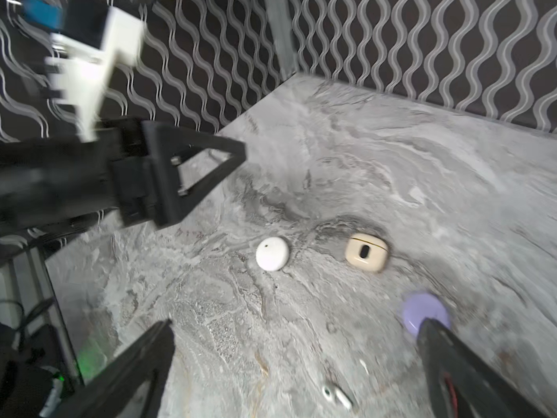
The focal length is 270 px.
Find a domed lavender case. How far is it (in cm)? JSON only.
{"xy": [422, 308], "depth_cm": 30.2}
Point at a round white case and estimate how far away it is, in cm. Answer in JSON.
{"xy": [273, 253], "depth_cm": 38.4}
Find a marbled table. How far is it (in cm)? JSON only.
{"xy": [465, 199], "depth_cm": 40.4}
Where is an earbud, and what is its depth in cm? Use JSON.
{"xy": [334, 396], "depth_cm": 27.7}
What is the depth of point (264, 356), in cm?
31.9
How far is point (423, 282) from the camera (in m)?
0.338
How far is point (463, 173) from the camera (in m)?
0.435
